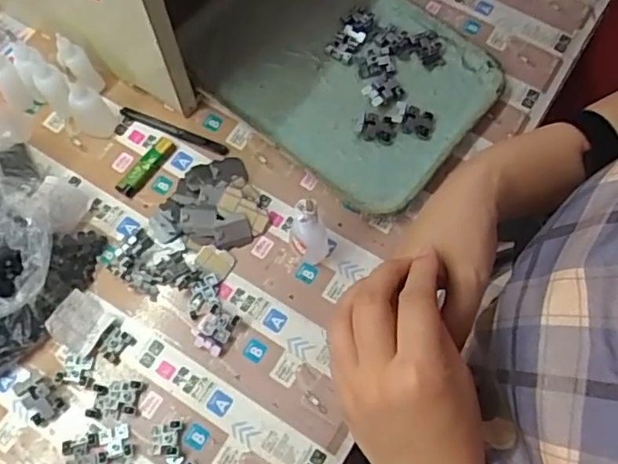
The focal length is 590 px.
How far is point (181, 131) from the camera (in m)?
0.68
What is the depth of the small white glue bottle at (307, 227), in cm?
58.5
